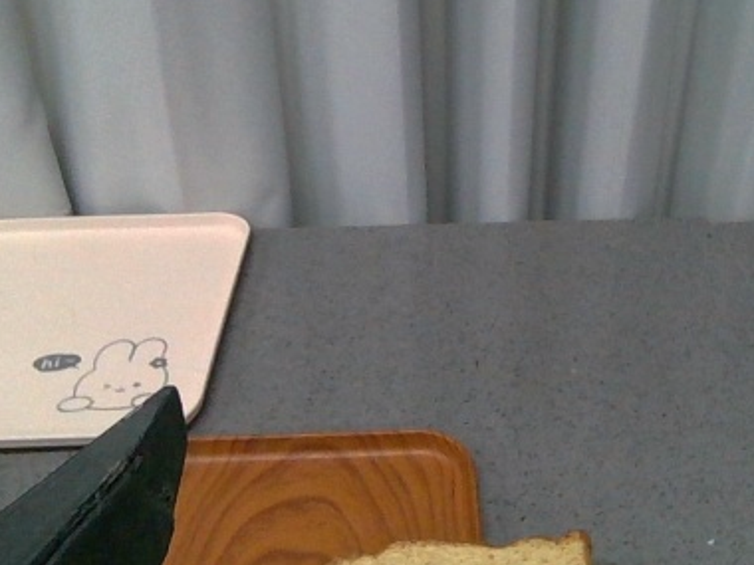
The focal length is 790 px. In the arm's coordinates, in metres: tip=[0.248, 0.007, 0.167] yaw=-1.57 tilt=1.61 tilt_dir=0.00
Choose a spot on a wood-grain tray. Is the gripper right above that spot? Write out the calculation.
Wood-grain tray: at (314, 498)
Going straight down, the gripper lands: below the picture
Error right in the picture ≈ -0.082 m
Error up in the picture ≈ 0.247 m
Picture right, in the arm's axes = (cos(yaw), sin(yaw)) = (cos(-1.57), sin(-1.57)) = (0.001, -1.000)
Picture up, in the arm's axes = (-sin(yaw), cos(yaw)) = (1.000, 0.001)
Move = error right × picture right + error up × picture up = -0.082 × (0.001, -1.000) + 0.247 × (1.000, 0.001) = (0.247, 0.082) m
Goal = tip + move = (0.248, 0.007) + (0.247, 0.082) = (0.495, 0.089) m
Distance to move = √(0.247² + 0.082²) = 0.260 m
Lined up (within 0.02 m)? 0.260 ≥ 0.02, so no
